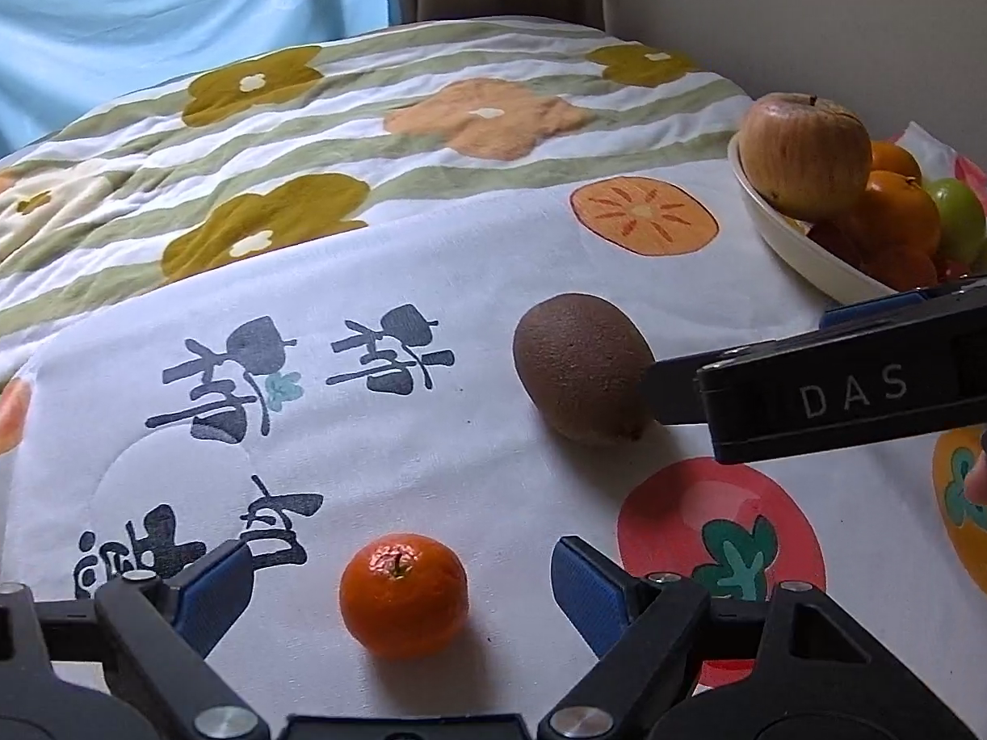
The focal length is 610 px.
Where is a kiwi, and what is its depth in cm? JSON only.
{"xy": [582, 357], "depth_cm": 19.5}
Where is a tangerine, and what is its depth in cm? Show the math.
Location: (403, 590)
Edge pixels: (339, 595), (467, 595)
Apparent size = 467 - 339 = 128 px
Real size ≈ 3.5 cm
Distance = focal length × real size / apparent size = 610 × 3.5 / 128 = 16.7 cm
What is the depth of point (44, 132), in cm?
117.9
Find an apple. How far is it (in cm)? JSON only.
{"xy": [802, 149], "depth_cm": 20.8}
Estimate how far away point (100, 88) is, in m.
1.169
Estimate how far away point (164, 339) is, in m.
0.270
